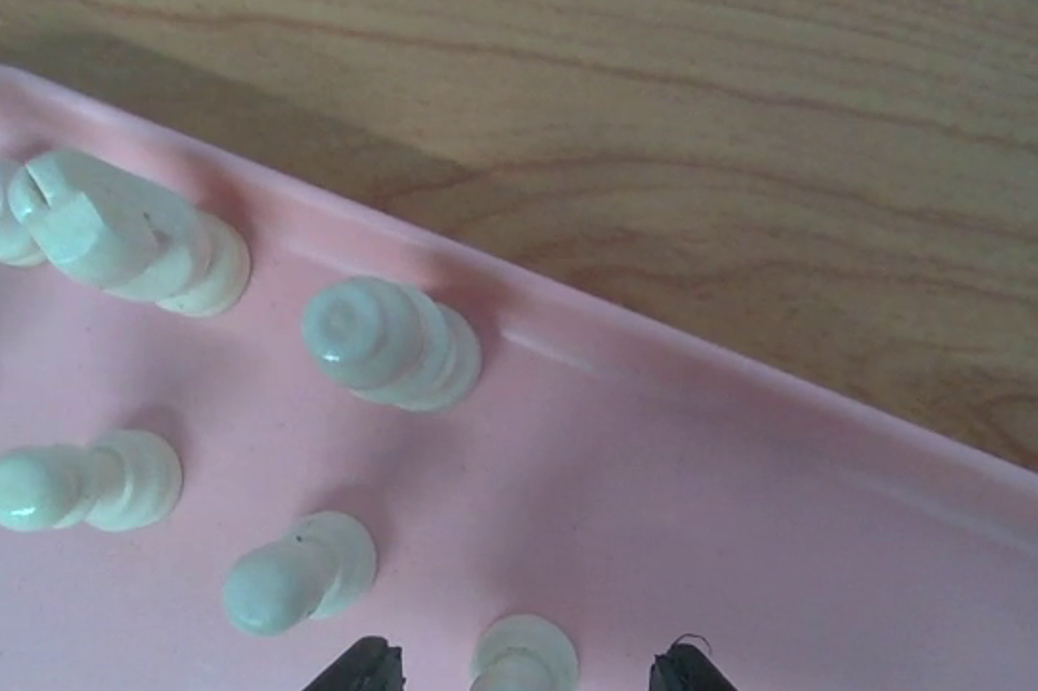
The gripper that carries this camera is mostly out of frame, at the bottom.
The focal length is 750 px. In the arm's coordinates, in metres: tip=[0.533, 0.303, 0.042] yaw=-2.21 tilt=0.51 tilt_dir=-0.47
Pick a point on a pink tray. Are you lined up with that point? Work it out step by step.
Pink tray: pixel (912, 600)
Where the gripper would land: (532, 683)
Gap right in the picture ≈ 0.054 m
Gap up in the picture ≈ 0.008 m
Picture right, in the arm's axes = (cos(yaw), sin(yaw)) = (cos(-2.21), sin(-2.21)) = (-0.597, -0.803)
Picture up, in the arm's axes = (-sin(yaw), cos(yaw)) = (0.803, -0.597)
Move = gap right × picture right + gap up × picture up = 0.054 × (-0.597, -0.803) + 0.008 × (0.803, -0.597) = (-0.026, -0.048) m
Goal = tip + move = (0.533, 0.303) + (-0.026, -0.048) = (0.507, 0.255) m
Distance to move = √((-0.026)² + (-0.048)²) = 0.055 m
Lined up (within 0.02 m)? 0.055 ≥ 0.02, so no
